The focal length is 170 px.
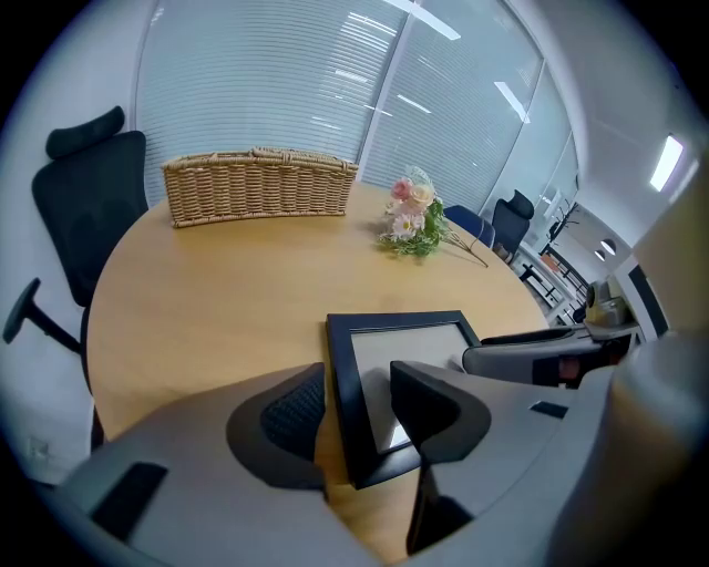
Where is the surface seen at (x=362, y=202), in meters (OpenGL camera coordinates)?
(0.021, 0.221, -0.429)

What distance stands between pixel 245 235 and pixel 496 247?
1.538 metres

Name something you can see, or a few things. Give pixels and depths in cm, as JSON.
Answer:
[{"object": "basket", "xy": [260, 188], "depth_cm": 19.8}]

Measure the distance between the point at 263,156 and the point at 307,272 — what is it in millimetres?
171

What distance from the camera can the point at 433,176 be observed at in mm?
810

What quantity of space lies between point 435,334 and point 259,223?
26.2 cm

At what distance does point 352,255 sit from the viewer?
0.217 m

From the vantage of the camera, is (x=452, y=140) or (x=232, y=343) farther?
(x=452, y=140)

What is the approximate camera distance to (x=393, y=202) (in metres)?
0.262

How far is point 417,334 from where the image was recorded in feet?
0.448

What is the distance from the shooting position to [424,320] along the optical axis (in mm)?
145

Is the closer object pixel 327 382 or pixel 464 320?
pixel 327 382

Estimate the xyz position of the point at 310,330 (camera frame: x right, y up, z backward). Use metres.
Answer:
(-0.034, -0.037, -0.125)

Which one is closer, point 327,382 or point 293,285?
point 327,382

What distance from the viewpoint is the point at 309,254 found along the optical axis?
0.194m

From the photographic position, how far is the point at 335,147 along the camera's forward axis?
0.598m

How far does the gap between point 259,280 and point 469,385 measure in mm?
168

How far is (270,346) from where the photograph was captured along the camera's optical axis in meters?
0.106
